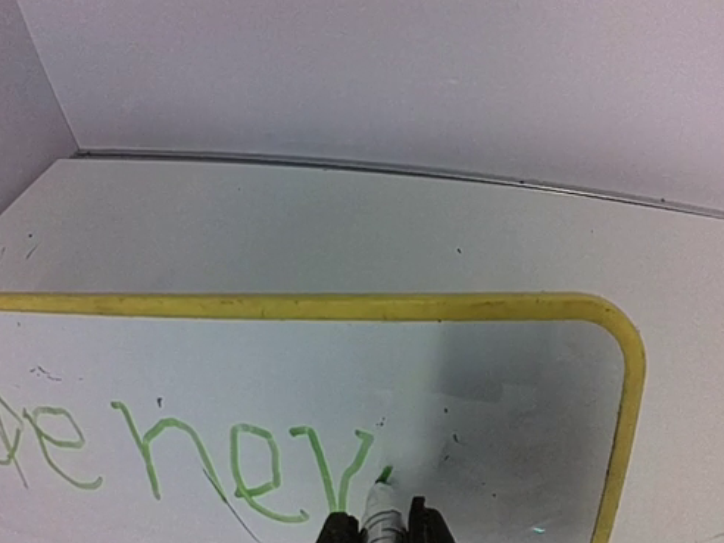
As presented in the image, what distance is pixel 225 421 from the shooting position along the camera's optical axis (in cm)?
14.3

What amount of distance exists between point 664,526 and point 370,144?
1.539ft

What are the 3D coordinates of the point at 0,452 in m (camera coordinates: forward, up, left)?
(0.174, -0.078, 0.159)

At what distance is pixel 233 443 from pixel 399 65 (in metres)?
0.43

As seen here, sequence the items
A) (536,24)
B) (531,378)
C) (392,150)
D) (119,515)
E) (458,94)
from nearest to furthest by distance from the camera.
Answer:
(531,378) < (119,515) < (536,24) < (458,94) < (392,150)

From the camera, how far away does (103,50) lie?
0.59 meters

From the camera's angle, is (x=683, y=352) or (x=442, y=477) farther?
(x=683, y=352)

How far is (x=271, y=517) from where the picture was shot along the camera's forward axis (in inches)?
5.99

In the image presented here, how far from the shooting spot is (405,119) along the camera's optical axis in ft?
1.72

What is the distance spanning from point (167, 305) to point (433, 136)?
17.27 inches

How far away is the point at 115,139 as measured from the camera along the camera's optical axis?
27.67 inches

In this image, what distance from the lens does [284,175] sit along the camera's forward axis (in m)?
0.55

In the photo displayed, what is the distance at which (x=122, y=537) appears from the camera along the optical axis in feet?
0.57

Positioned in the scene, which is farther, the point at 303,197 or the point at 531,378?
the point at 303,197

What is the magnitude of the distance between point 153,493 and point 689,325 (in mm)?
375

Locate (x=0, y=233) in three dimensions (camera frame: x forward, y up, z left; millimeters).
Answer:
(577, 54, 497)

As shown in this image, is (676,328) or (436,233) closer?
(676,328)

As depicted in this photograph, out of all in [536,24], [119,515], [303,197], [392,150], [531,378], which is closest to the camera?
[531,378]

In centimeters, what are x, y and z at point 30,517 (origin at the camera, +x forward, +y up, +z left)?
(18.5, -11.4, 15.8)

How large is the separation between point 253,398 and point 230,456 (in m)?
0.03

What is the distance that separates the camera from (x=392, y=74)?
490 mm

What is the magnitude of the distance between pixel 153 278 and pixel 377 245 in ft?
0.71

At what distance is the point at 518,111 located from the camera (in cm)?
47.0
